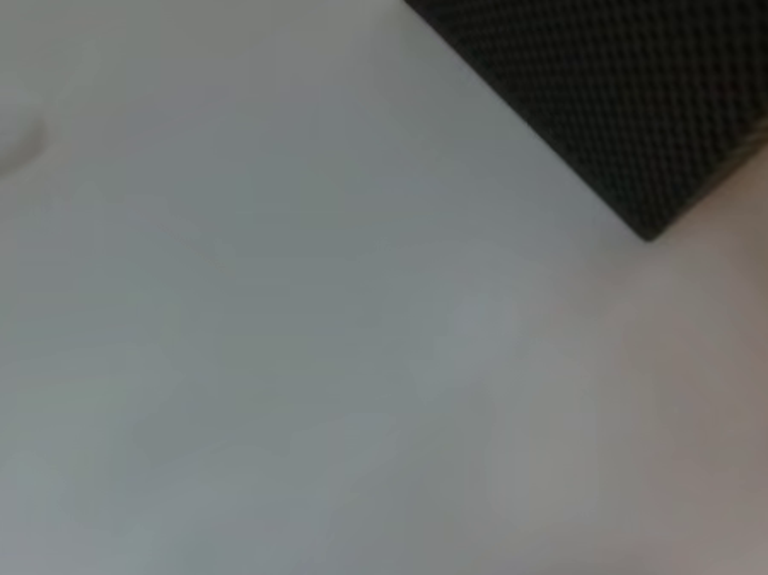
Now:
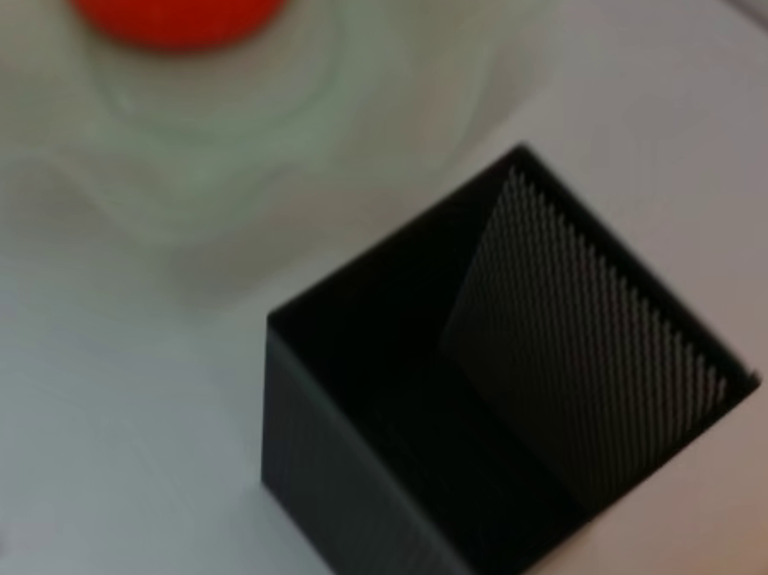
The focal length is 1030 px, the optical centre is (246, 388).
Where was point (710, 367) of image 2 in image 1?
out of view
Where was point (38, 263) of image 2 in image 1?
out of view
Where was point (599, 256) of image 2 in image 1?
out of view
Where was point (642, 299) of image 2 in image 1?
out of view
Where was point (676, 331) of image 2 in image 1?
out of view
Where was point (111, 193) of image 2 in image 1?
out of view
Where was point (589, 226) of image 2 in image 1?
out of view
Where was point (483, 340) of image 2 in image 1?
out of view
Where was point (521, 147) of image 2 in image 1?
out of view
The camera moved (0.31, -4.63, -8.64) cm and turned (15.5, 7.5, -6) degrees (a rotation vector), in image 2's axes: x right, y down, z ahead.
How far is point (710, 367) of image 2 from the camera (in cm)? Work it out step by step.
Same point in image 1: out of view, so can't triangulate
Estimated depth ≈ 21.3 cm
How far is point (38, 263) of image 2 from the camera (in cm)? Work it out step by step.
Same point in image 1: out of view, so can't triangulate
Estimated depth ≈ 34.0 cm
